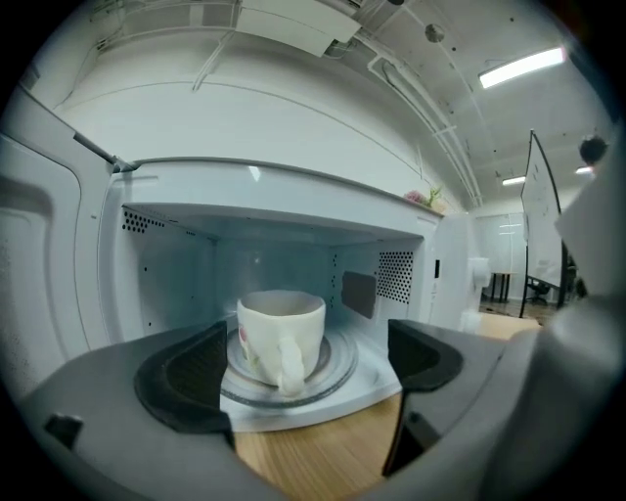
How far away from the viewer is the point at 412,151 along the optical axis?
66.43 inches

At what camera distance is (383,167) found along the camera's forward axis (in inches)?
51.62

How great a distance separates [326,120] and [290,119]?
1.141ft

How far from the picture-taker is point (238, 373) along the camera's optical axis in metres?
0.136

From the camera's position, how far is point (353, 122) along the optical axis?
1165 millimetres

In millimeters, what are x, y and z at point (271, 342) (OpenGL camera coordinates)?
(-37, -84, -119)

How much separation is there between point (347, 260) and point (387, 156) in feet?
5.533

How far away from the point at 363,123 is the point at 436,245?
1.758 meters

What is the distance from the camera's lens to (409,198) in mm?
370

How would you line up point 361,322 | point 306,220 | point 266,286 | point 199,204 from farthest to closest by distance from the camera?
point 266,286, point 361,322, point 306,220, point 199,204

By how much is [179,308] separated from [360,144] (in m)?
1.621

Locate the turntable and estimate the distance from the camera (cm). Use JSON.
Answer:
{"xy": [338, 365], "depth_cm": 16.8}

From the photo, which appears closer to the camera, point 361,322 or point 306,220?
point 306,220

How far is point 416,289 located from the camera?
0.150 meters

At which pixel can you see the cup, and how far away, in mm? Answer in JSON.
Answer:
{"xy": [283, 333], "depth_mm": 120}

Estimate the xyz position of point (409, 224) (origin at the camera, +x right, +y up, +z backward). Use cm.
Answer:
(10.0, 2.7, -13.6)

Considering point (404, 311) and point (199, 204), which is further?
point (404, 311)

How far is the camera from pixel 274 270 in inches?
13.94

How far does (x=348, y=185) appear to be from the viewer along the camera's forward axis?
113 mm
